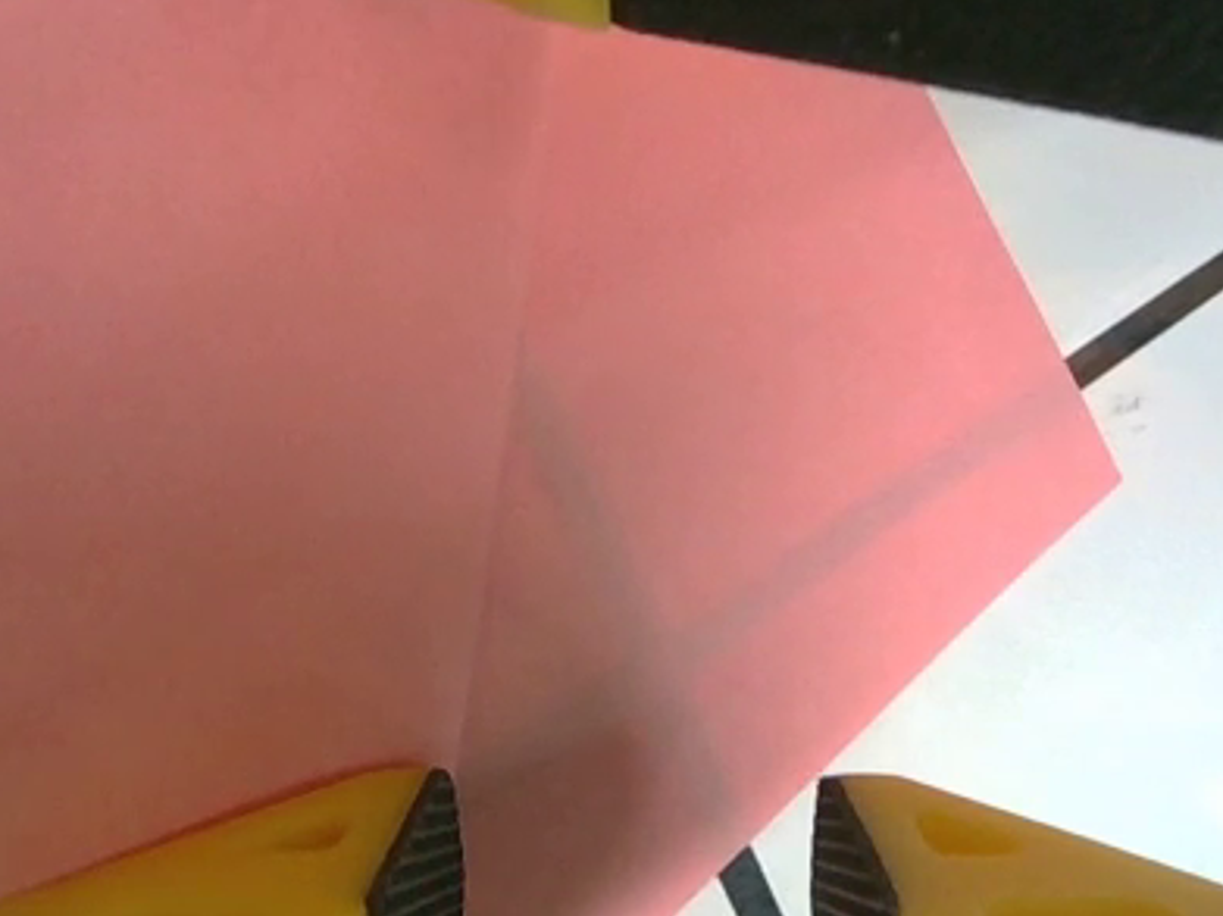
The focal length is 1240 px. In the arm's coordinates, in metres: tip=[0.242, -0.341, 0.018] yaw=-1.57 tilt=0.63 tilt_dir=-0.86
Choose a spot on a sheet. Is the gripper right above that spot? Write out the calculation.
Sheet: at (248, 342)
Going straight down, the gripper lands at: (575, 784)
Error right in the image ~ -0.026 m
Error up in the image ~ 0.037 m
Image right, in the arm's axes = (cos(yaw), sin(yaw)) = (cos(-1.57), sin(-1.57)) = (0.001, -1.000)
Image up, in the arm's axes = (-sin(yaw), cos(yaw)) = (1.000, 0.001)
Move = error right * image right + error up * image up = -0.026 * (0.001, -1.000) + 0.037 * (1.000, 0.001) = (0.037, 0.026) m
New position = tip + move = (0.242, -0.341) + (0.037, 0.026) = (0.279, -0.315) m
Length of the move = sqrt(0.037**2 + 0.026**2) = 0.045 m
Lined up (within 0.02 m)? 0.045 >= 0.02, so no
